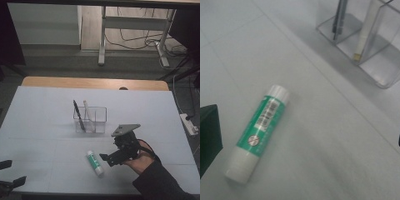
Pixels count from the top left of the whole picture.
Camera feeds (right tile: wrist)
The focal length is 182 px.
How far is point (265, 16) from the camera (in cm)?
27.0
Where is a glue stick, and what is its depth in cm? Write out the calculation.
Location: (258, 131)
Edges: (233, 180), (281, 86)
Apparent size = √((281 - 233)² + (180 - 86)²) = 106 px
Real size ≈ 9.7 cm
Depth = focal length · real size / apparent size = 182 · 9.7 / 106 = 16.7 cm
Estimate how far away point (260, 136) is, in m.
0.166
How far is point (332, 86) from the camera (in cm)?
20.9
